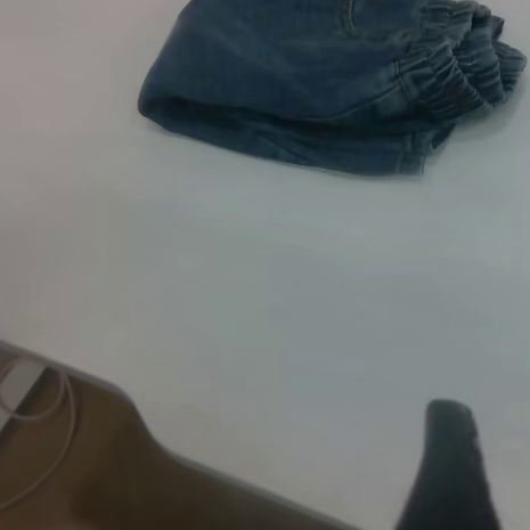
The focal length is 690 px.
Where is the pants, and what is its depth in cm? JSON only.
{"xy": [309, 75], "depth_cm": 56.1}
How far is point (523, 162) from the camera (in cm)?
53.9
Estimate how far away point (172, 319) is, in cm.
47.5
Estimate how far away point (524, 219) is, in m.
0.51
